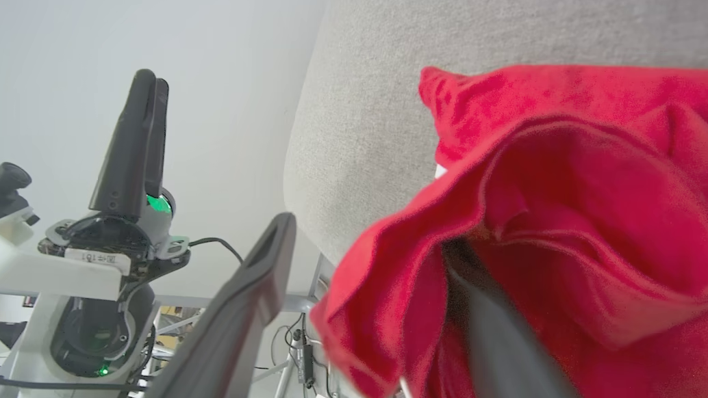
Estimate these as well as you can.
* **viewer distance to the point at 561,77:** 134 mm
* **further back: the point at 60,357 or the point at 199,342:** The point at 60,357
* **the point at 682,70 vs the point at 420,56 farther:** The point at 420,56
* **the point at 649,44 or the point at 481,40 nearer camera:** The point at 649,44
* **the point at 481,40 → the point at 682,70 length:** 106 mm
* **point-to-point distance the point at 561,77–the point at 420,56:** 124 mm
